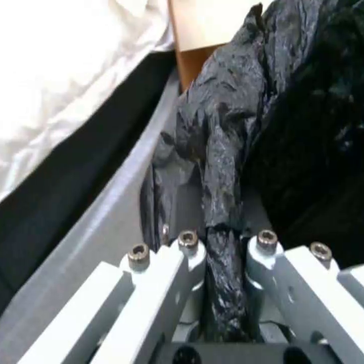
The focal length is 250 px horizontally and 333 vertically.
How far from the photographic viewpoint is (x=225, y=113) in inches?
4.36

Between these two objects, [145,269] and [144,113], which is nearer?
[145,269]

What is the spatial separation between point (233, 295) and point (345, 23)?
0.390 feet

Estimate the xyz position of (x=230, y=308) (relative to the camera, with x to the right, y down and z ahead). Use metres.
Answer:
(0.018, 0.034, 0.087)

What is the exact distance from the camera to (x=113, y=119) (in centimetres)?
60.9

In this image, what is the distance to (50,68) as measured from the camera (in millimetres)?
408

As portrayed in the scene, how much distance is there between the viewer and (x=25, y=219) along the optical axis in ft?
1.409

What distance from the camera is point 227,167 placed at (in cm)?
10.3

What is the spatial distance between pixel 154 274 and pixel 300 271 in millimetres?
45

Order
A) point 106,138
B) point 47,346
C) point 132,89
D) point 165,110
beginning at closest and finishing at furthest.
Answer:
1. point 47,346
2. point 106,138
3. point 132,89
4. point 165,110

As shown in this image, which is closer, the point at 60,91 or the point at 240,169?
the point at 240,169

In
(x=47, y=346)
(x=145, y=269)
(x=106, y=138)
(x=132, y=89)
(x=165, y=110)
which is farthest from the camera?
(x=165, y=110)

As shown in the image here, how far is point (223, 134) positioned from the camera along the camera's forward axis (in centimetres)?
10.8

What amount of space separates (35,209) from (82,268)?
124mm

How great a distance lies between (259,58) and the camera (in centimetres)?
12.1

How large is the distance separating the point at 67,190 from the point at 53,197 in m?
0.032

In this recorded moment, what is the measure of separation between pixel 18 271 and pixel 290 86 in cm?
48.0

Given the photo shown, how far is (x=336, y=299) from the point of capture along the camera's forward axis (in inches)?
2.52

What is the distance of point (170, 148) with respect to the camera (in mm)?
136

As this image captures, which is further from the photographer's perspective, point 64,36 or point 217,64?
point 64,36

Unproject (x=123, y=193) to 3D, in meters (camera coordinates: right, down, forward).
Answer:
(-0.138, 0.020, 0.584)

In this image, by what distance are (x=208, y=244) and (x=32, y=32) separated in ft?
1.372

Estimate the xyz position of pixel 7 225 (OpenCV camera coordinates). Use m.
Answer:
(-0.282, 0.053, 0.403)
